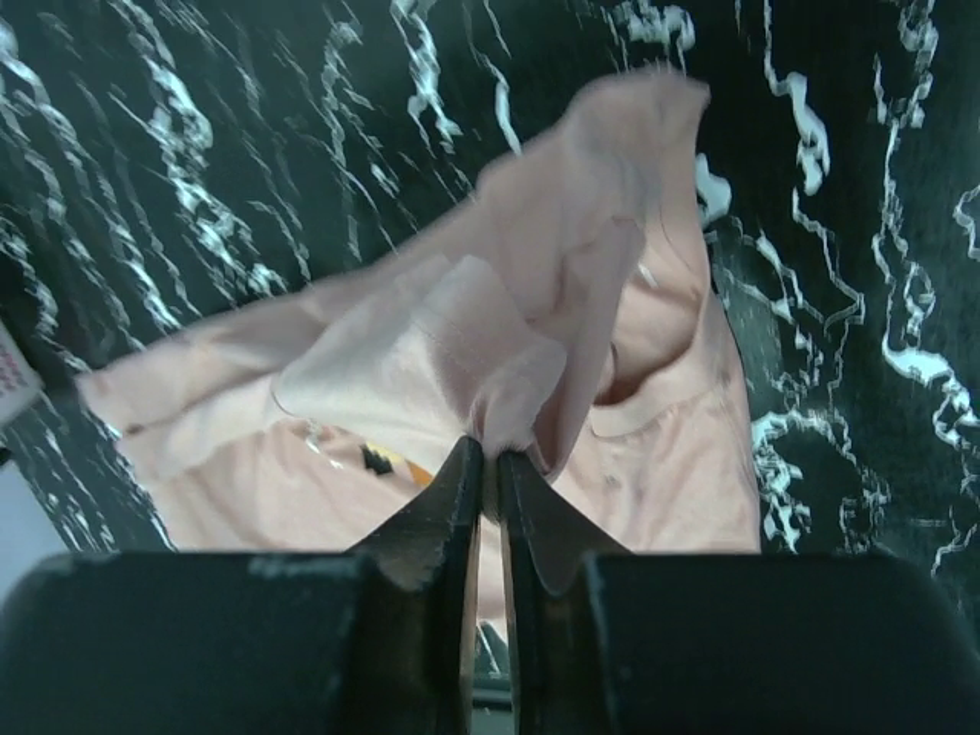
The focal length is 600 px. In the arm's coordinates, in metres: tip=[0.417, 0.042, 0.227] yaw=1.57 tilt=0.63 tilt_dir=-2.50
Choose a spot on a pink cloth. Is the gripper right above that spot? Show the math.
Pink cloth: at (617, 383)
Spot straight below the gripper: (647, 274)
Error right in the picture ≈ -0.013 m
Error up in the picture ≈ -0.068 m
Picture right, in the arm's axes = (cos(yaw), sin(yaw)) = (cos(1.57), sin(1.57)) = (0.001, 1.000)
Picture up, in the arm's axes = (-sin(yaw), cos(yaw)) = (-1.000, 0.001)
Move = error right × picture right + error up × picture up = -0.013 × (0.001, 1.000) + (-0.068) × (-1.000, 0.001) = (0.068, -0.013) m
New position = tip + move = (0.417, 0.042) + (0.068, -0.013) = (0.485, 0.029) m
Length of the move = √(0.068² + (-0.013)²) = 0.069 m
Lined up (within 0.02 m)? 0.069 ≥ 0.02, so no
